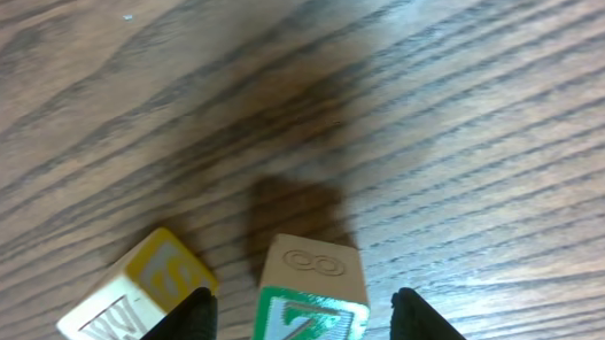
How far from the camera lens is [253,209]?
0.411ft

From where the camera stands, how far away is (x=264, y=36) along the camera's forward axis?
10.9 centimetres

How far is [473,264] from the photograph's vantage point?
12.7cm

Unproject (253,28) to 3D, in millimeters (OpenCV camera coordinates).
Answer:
(-14, -41, 108)

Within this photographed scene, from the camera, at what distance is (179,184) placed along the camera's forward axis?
124 millimetres

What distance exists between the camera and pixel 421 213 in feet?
0.400

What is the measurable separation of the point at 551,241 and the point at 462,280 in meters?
0.031

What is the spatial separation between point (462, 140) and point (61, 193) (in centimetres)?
13.4

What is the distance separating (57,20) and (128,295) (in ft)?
0.276

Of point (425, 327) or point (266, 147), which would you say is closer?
point (425, 327)

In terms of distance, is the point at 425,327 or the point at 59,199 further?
the point at 59,199

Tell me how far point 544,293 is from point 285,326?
9.2 centimetres

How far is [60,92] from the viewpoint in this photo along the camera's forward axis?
11.7 centimetres

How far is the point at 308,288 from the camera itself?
0.100 metres

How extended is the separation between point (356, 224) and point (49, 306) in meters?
0.123

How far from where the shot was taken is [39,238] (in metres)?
0.133

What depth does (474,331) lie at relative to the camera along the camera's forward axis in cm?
13.5

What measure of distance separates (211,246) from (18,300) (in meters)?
0.084

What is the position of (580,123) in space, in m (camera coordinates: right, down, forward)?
(0.082, -0.014, 0.111)

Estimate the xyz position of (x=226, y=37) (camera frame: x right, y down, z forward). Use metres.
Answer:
(-0.022, -0.039, 0.110)
